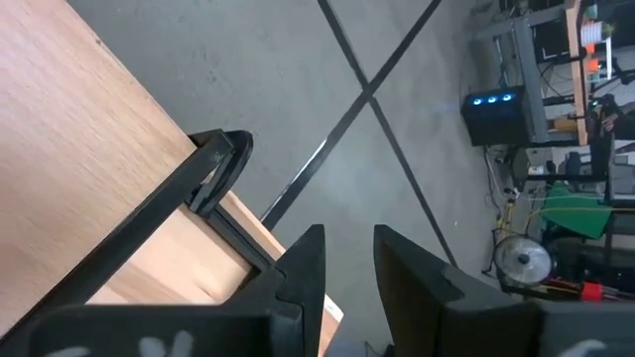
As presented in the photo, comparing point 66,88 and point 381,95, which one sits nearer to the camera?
point 66,88

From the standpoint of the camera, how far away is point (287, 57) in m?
1.482

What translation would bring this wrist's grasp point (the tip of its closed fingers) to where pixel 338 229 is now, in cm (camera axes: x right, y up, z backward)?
(9.6, -24.7, -165.4)

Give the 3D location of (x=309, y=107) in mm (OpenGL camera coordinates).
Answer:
(-50, 360, -1586)

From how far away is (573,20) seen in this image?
2243 millimetres

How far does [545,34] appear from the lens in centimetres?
247.1

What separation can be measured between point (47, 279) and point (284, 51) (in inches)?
58.17

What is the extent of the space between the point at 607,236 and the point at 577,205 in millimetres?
452

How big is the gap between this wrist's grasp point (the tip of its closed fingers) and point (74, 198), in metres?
0.121

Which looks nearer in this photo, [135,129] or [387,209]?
[135,129]

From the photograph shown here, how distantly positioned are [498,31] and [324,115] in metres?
1.896

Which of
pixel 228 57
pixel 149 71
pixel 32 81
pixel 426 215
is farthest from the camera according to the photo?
pixel 426 215

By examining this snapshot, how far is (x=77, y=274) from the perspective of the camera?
11.6 cm

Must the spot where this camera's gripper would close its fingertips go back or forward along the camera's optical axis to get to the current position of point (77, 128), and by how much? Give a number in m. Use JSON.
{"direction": "forward", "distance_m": 0.031}

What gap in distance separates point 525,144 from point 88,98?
332.4 cm

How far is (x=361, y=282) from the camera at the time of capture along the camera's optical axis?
1.912 meters

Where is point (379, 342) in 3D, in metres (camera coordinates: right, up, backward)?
(0.387, -1.040, -2.063)

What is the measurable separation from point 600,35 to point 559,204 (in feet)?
7.462

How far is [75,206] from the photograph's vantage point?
0.140 m

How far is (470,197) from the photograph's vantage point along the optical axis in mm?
3060

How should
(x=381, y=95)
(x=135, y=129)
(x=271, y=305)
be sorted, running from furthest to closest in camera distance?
(x=381, y=95), (x=135, y=129), (x=271, y=305)

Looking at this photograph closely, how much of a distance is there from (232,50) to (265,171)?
1.670 ft

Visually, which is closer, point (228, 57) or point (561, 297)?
point (228, 57)

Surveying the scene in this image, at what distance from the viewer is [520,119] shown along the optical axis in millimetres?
2672

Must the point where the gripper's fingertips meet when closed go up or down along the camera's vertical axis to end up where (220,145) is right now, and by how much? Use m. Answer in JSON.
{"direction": "up", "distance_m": 0.035}

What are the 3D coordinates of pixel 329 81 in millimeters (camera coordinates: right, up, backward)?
(56, 518, -1685)

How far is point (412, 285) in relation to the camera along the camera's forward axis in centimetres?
7.2
